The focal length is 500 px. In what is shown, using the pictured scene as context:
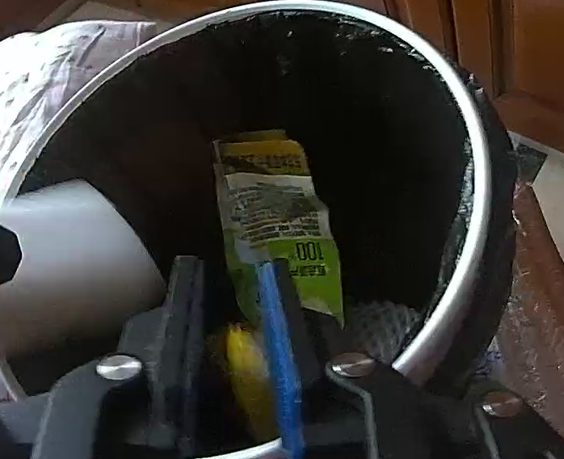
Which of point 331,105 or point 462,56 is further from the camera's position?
point 462,56

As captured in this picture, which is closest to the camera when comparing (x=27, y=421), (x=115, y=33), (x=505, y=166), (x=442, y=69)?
(x=27, y=421)

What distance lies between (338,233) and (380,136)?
66 mm

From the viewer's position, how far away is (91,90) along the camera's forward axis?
0.23 metres

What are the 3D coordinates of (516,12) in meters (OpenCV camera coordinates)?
(0.279, -0.234, 0.490)

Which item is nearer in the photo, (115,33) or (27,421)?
(27,421)

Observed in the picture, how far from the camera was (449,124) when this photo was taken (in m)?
0.17

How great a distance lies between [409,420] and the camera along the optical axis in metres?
0.07

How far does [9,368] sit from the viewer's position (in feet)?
0.50

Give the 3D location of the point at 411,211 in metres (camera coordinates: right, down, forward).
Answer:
(0.064, -0.008, 0.241)

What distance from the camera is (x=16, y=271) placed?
13.6cm

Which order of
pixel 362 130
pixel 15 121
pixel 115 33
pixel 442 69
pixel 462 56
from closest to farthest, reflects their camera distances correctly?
pixel 442 69 → pixel 362 130 → pixel 15 121 → pixel 115 33 → pixel 462 56

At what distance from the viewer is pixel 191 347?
3.62 inches

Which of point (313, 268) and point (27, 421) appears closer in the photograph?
point (27, 421)

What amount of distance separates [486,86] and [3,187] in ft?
1.98

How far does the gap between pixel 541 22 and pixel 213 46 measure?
434 millimetres

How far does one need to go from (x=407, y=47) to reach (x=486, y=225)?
0.273 feet

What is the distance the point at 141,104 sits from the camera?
0.802 feet

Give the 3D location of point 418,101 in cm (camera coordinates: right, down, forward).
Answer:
(5.5, -4.9, 19.0)

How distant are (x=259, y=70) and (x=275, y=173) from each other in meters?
0.05

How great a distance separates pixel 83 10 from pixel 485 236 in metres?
1.61

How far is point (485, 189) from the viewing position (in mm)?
134

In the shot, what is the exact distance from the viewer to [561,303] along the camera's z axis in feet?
1.30
